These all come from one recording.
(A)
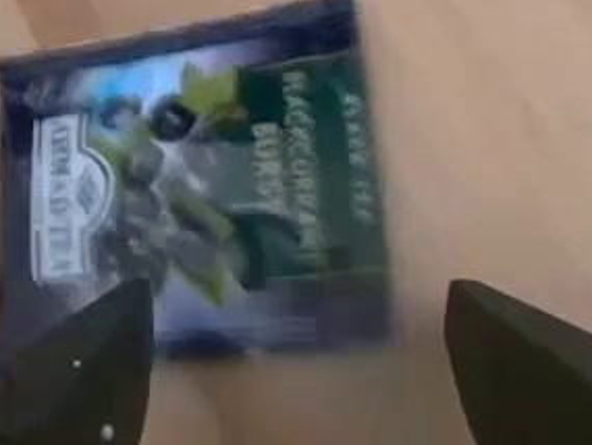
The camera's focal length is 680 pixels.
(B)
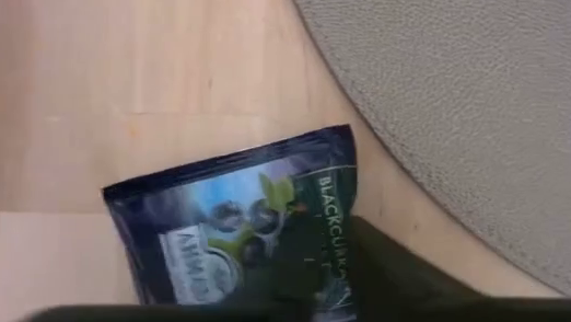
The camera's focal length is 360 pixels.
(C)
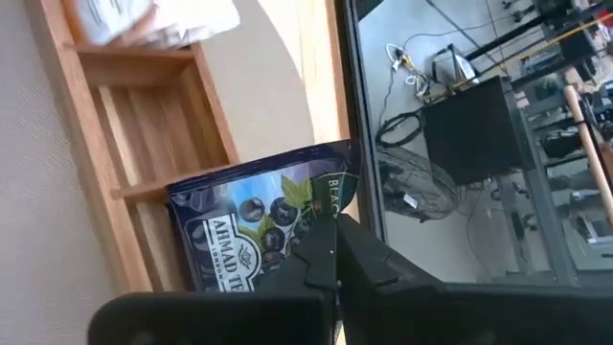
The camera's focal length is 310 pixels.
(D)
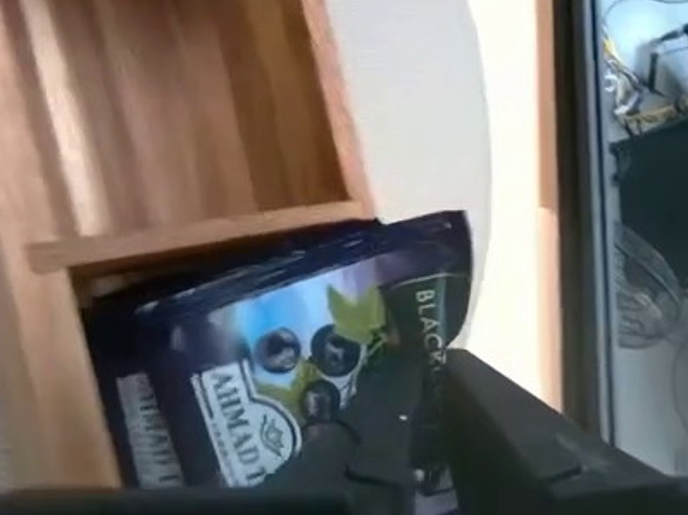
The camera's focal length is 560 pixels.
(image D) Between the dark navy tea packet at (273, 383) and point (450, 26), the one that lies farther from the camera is point (450, 26).
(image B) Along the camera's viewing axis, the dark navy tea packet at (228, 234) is 0.09 meters out.
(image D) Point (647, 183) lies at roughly 2.05 meters from the camera.
